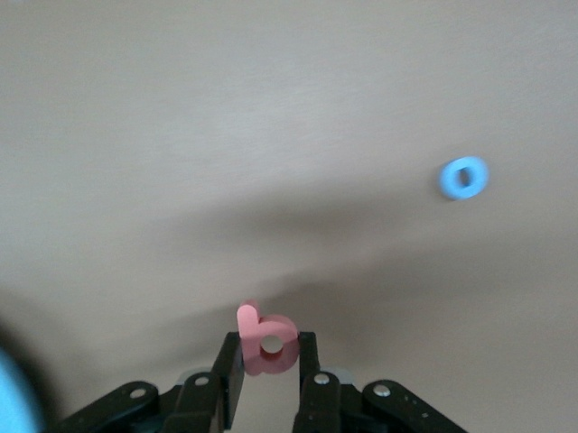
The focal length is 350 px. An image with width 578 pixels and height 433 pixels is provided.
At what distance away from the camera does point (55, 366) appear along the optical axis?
0.749ft

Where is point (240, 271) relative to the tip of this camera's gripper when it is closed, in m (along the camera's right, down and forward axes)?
(-0.022, -0.031, 0.055)

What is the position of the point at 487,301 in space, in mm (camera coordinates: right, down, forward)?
(125, 52, 222)

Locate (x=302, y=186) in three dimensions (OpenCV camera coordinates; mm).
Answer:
(7, -21, 211)

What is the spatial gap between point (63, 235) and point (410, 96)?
8.95 inches

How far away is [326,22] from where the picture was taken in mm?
198

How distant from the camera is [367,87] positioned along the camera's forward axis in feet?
0.666

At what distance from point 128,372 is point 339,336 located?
141 millimetres

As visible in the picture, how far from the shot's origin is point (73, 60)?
20.1 cm

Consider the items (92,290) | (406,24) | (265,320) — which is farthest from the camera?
(92,290)

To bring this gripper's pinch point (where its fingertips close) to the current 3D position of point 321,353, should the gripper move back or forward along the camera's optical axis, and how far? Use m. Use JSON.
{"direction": "forward", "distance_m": 0.063}

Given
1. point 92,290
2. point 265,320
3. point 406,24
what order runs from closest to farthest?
1. point 265,320
2. point 406,24
3. point 92,290

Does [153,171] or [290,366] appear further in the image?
[153,171]

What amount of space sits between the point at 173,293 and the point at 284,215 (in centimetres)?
8.6

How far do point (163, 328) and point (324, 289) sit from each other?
107 mm

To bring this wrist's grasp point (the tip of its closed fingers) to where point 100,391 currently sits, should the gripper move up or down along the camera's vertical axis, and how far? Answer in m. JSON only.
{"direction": "down", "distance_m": 0.052}

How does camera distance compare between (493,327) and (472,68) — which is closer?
(472,68)

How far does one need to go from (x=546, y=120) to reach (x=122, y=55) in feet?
0.826

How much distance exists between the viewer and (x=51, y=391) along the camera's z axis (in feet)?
0.757

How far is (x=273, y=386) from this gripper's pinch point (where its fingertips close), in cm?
8.2

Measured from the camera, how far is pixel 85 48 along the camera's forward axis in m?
0.200

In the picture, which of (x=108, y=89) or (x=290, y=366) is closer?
(x=290, y=366)

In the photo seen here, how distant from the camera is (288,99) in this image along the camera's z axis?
204 millimetres

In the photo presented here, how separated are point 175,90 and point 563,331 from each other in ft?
0.939

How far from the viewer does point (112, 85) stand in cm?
20.3

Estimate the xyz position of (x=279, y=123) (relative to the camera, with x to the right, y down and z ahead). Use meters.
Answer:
(-0.007, -0.057, 0.206)

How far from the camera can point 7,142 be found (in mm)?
208
